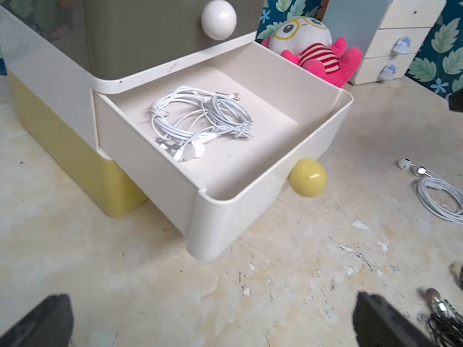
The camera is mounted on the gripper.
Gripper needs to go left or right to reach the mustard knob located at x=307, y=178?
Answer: right
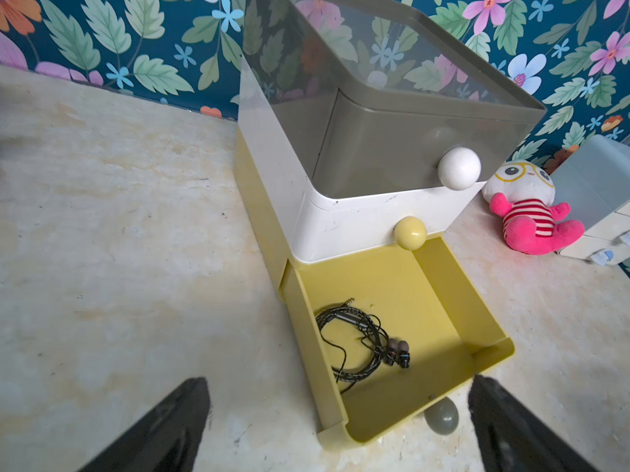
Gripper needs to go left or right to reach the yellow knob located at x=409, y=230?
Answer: right
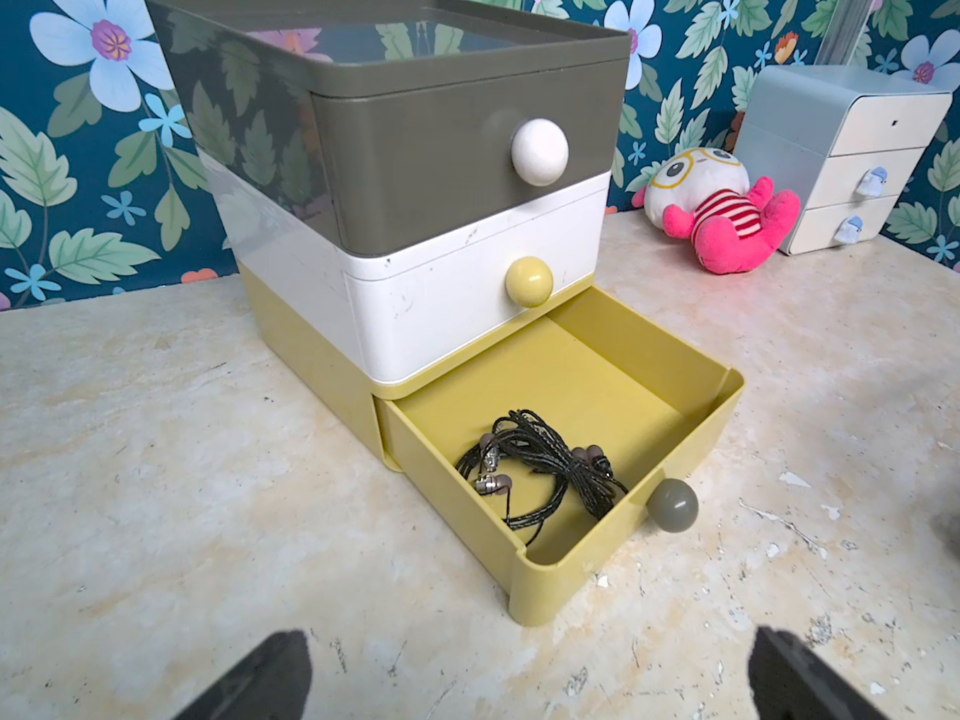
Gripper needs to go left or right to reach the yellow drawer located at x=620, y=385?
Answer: right
